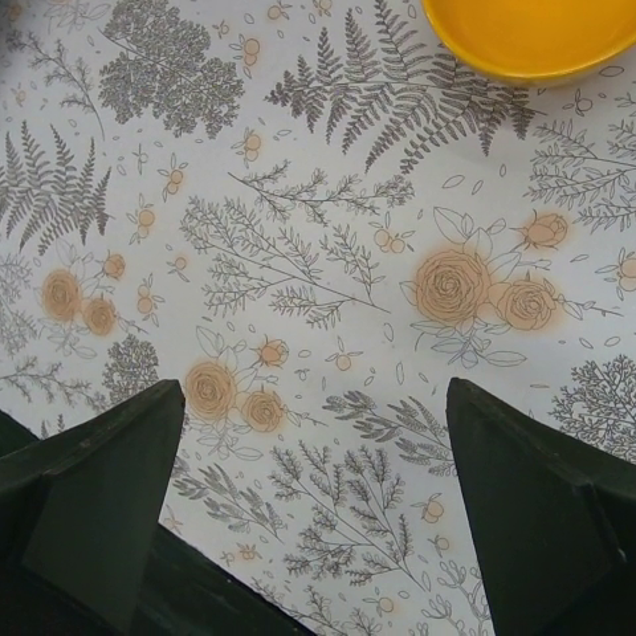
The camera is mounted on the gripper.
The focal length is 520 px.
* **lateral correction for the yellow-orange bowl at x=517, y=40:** right
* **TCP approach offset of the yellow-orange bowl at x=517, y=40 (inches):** 8
